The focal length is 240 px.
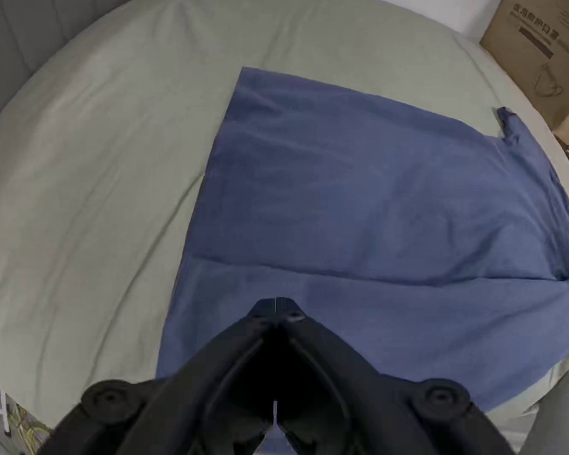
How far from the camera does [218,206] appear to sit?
185 mm

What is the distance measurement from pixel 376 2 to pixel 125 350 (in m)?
1.038

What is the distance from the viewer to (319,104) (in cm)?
24.6

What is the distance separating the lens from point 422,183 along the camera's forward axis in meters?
0.218

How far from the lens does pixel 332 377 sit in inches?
2.45

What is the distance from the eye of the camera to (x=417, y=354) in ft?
0.509

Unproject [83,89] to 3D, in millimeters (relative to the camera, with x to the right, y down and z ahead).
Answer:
(-296, -195, 230)

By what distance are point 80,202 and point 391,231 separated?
0.925 feet

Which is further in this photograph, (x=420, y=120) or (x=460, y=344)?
(x=420, y=120)

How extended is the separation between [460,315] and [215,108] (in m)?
0.312

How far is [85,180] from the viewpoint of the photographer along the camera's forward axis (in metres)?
0.180

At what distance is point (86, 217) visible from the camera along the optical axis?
16.7cm

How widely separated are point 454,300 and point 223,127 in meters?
0.269

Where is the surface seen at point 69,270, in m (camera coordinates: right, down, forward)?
(-0.178, 0.042, 0.148)

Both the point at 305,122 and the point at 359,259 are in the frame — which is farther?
the point at 305,122

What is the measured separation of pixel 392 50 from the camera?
1.136 feet

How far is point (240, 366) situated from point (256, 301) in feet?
0.293

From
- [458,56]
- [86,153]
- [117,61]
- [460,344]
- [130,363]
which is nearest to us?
[130,363]

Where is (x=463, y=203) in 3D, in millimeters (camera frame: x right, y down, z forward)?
(194, -20, 216)

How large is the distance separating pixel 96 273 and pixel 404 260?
0.248 m

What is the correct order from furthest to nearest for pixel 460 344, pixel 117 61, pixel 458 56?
pixel 458 56
pixel 117 61
pixel 460 344

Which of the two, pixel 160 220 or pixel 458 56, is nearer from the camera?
pixel 160 220

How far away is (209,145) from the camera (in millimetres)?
208
